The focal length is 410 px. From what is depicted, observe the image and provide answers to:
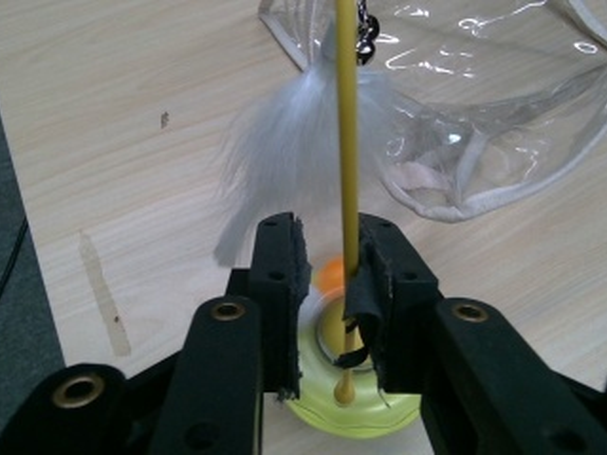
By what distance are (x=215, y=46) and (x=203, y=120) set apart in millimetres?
77

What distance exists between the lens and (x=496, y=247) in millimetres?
279

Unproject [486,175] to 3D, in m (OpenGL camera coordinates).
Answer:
(0.132, 0.038, -0.301)

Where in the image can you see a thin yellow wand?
(349, 143)

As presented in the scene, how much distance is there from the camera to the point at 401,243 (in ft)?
0.313

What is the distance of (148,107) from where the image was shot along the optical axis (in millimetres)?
311

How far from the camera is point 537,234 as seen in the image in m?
0.285

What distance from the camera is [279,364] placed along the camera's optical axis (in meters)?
0.082

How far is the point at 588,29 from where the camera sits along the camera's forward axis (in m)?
0.361

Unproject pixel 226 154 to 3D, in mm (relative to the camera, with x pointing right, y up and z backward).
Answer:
(-56, 53, -298)

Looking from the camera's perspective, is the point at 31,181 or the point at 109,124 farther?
the point at 109,124

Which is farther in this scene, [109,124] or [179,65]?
[179,65]

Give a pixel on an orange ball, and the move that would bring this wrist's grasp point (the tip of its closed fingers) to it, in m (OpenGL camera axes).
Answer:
(327, 277), offset (0.006, -0.019, -0.099)

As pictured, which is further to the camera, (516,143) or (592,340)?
(516,143)

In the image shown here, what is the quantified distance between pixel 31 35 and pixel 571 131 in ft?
1.465

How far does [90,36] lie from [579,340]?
427 mm

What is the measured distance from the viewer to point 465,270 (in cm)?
27.1

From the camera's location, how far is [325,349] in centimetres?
19.2

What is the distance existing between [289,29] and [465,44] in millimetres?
151
